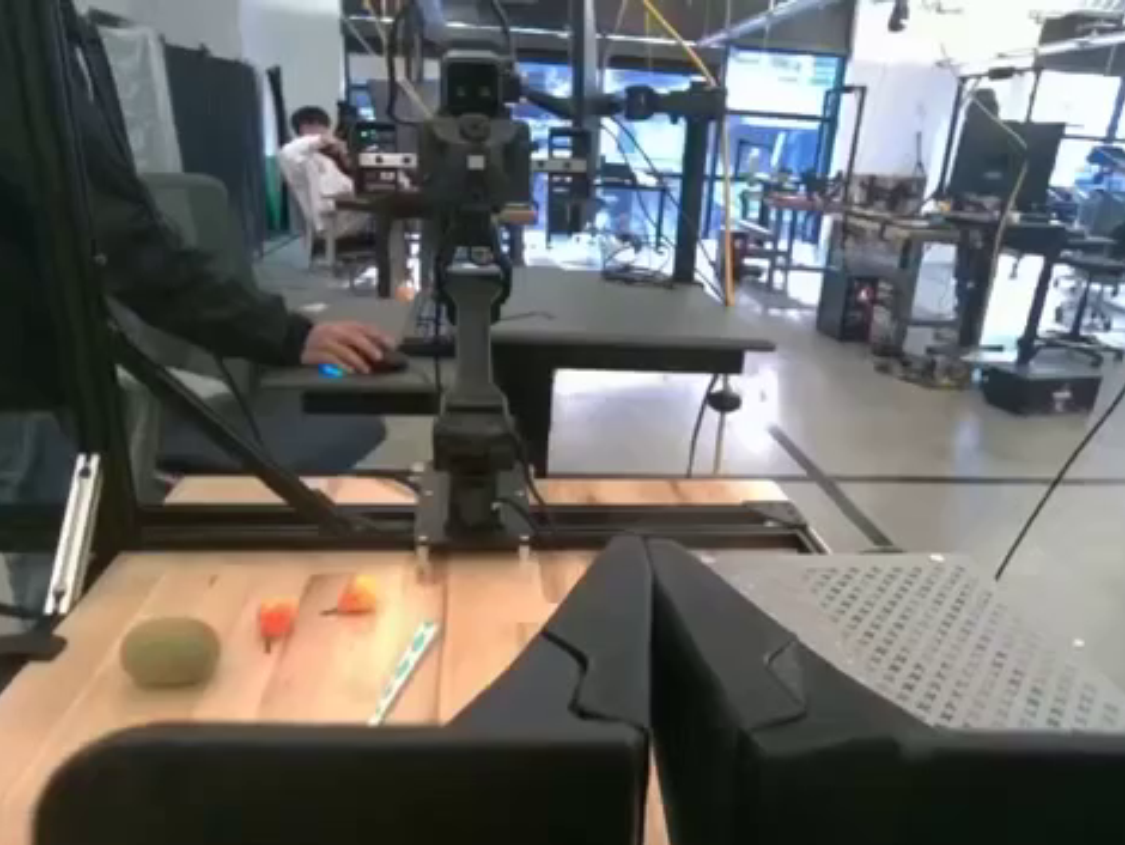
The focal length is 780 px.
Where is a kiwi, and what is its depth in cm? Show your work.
Position in the image: (168, 654)
Edges: (169, 618), (169, 685)
Size in the image = 685 - 618 = 67 px
True size ≈ 5.1 cm
Depth = focal length * true size / size in the image = 780 * 5.1 / 67 = 59.4 cm
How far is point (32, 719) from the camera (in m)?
0.57
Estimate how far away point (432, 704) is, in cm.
60.7
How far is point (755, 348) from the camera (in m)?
1.20
